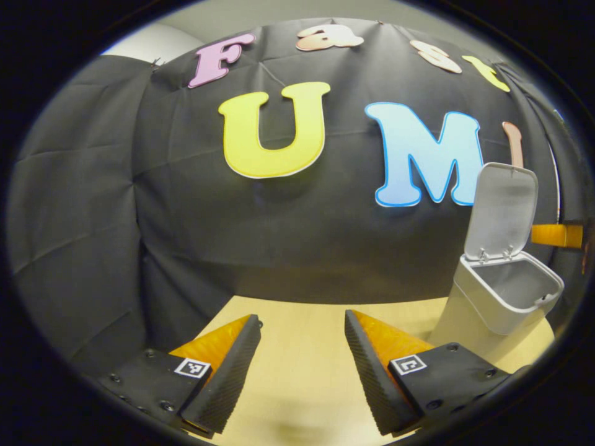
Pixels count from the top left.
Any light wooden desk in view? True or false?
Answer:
True.
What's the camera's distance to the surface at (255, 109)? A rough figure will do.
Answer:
Approximately 51 centimetres.
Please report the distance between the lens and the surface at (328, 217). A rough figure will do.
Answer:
Approximately 56 centimetres.
